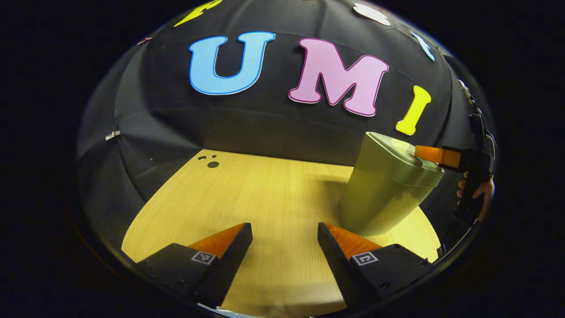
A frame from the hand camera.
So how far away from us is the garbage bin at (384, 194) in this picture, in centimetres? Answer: 22.6 cm, roughly.
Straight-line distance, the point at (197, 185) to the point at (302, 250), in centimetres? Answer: Best guess: 43.4 cm.
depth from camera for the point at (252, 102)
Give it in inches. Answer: The point at (252, 102) sits about 18.7 in away.
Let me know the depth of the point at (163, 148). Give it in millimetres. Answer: Maybe 545 mm.
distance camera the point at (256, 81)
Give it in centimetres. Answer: 41.8 cm or so.
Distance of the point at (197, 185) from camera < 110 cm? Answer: Yes
